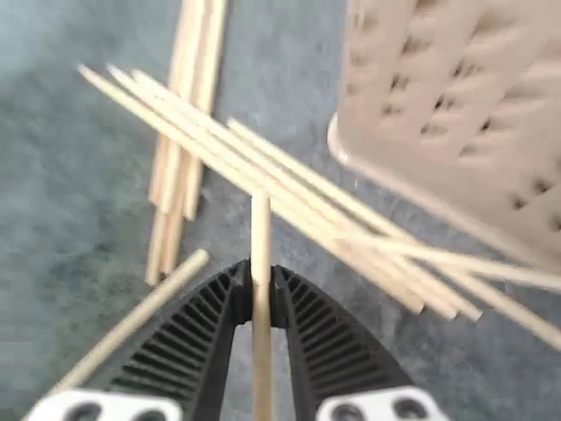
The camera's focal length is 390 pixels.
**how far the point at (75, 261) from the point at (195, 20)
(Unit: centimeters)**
roughly 14.0 cm

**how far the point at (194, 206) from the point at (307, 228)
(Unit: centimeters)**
roughly 5.5 cm

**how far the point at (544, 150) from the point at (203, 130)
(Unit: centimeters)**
roughly 14.5 cm

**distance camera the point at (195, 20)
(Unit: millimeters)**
Depth: 216 mm.

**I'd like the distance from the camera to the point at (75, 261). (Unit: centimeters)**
It's about 18.6 cm away.

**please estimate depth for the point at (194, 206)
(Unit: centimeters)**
That's 18.7 cm.

